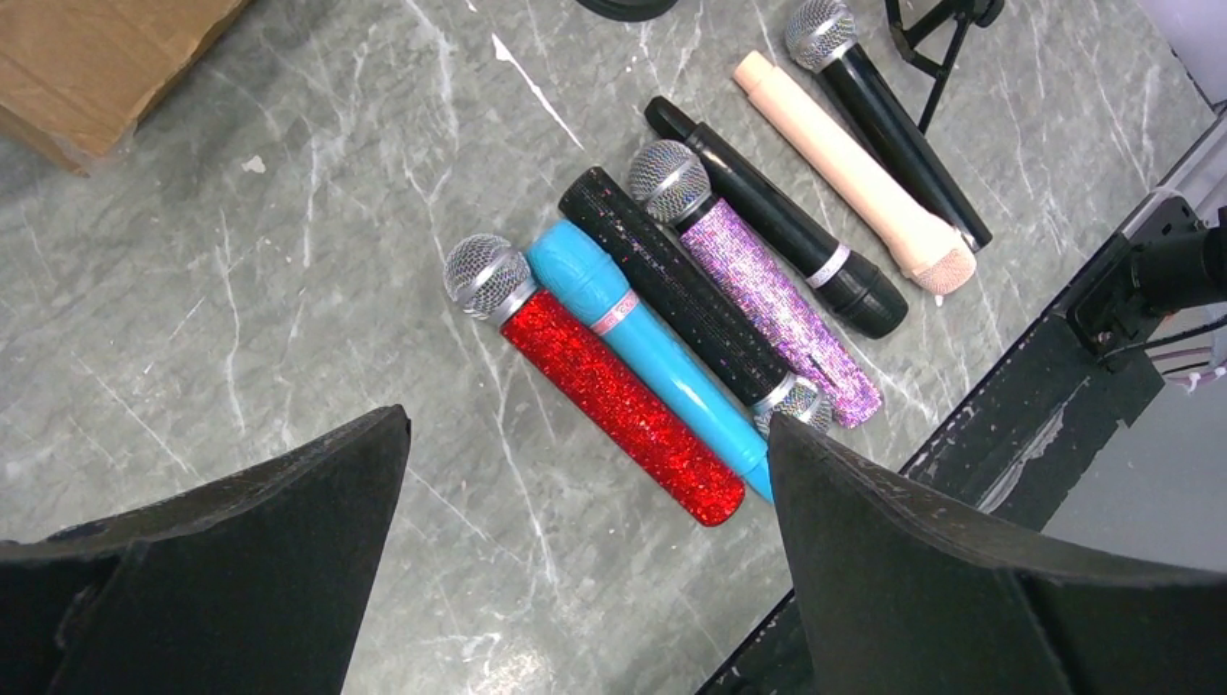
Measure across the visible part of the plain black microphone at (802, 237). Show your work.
Real size ~ 23.3 cm
Edge pixels: (662, 97), (894, 329)
Size in the image = sqrt((894 - 662)**2 + (329 - 97)**2) = 328 px
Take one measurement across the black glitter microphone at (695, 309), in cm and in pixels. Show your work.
Real size ~ 3.9 cm
Edge pixels: (674, 330), (717, 289)
Size in the image = sqrt((717 - 674)**2 + (330 - 289)**2) = 59 px
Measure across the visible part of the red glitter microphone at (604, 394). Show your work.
Real size ~ 23.4 cm
Edge pixels: (456, 246), (728, 517)
Size in the image = sqrt((728 - 456)**2 + (517 - 246)**2) = 384 px
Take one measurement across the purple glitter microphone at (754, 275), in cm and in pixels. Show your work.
Real size ~ 24.1 cm
Edge pixels: (641, 150), (876, 410)
Size in the image = sqrt((876 - 641)**2 + (410 - 150)**2) = 350 px
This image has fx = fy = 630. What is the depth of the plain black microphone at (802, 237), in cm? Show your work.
Depth = focal length * real size / size in the image = 630 * 23.3 / 328 = 44.8 cm
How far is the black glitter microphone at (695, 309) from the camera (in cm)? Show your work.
Depth = focal length * real size / size in the image = 630 * 3.9 / 59 = 41.6 cm
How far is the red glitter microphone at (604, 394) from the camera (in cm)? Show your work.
Depth = focal length * real size / size in the image = 630 * 23.4 / 384 = 38.4 cm
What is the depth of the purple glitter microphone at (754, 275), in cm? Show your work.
Depth = focal length * real size / size in the image = 630 * 24.1 / 350 = 43.4 cm
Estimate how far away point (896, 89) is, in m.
0.525
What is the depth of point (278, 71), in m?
0.388
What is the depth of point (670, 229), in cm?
43.6
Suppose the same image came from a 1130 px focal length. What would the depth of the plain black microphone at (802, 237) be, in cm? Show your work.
Depth = focal length * real size / size in the image = 1130 * 23.3 / 328 = 80.3 cm
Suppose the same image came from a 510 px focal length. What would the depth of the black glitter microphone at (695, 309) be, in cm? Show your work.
Depth = focal length * real size / size in the image = 510 * 3.9 / 59 = 33.7 cm
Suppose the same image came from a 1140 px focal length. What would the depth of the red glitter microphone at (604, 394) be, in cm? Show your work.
Depth = focal length * real size / size in the image = 1140 * 23.4 / 384 = 69.5 cm
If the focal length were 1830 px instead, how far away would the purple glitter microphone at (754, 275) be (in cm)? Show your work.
Depth = focal length * real size / size in the image = 1830 * 24.1 / 350 = 126.0 cm
